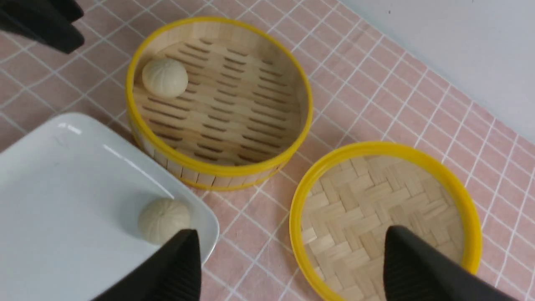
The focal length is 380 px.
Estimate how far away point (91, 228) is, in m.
0.410
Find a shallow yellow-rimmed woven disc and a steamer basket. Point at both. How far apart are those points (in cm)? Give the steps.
Shallow yellow-rimmed woven disc: pixel (376, 186), depth: about 49.4 cm
Steamer basket: pixel (222, 134), depth: about 47.4 cm
Difference in the image plane: about 20.9 cm
Depth difference = 49.4 - 47.4 = 2.0 cm
Straight-line distance = sqrt(difference in the image plane^2 + depth difference^2) = sqrt(20.9^2 + 2.0^2) = 21.0 cm
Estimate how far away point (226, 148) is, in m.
0.467
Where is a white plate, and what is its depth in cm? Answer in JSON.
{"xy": [80, 180], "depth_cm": 42.7}
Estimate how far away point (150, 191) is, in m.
0.441
